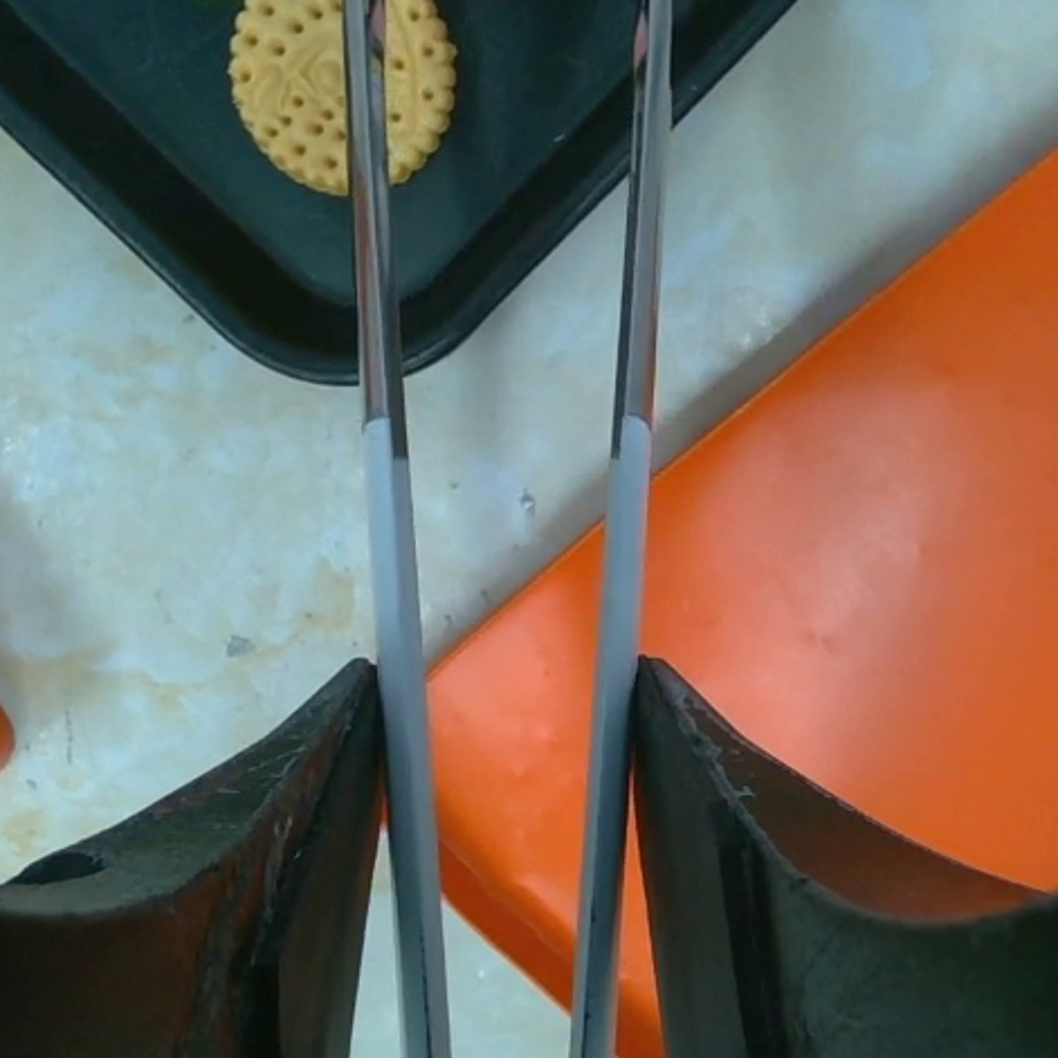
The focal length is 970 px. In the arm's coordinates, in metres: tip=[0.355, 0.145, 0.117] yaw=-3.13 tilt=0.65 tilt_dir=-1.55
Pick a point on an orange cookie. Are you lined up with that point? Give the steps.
Orange cookie: at (286, 90)
Spot straight below the gripper: (522, 540)
Offset right in the image ≈ -0.050 m
Offset up in the image ≈ 0.102 m
Image right, in the arm's axes = (cos(yaw), sin(yaw)) = (cos(-3.13), sin(-3.13)) = (-1.000, -0.012)
Image up, in the arm's axes = (-sin(yaw), cos(yaw)) = (0.012, -1.000)
Move = offset right × image right + offset up × image up = -0.050 × (-1.000, -0.012) + 0.102 × (0.012, -1.000) = (0.051, -0.101) m
Goal = tip + move = (0.355, 0.145) + (0.051, -0.101) = (0.406, 0.044) m
Distance to move = √(0.051² + (-0.101)²) = 0.113 m
Lined up (within 0.02 m)? 0.113 ≥ 0.02, so no
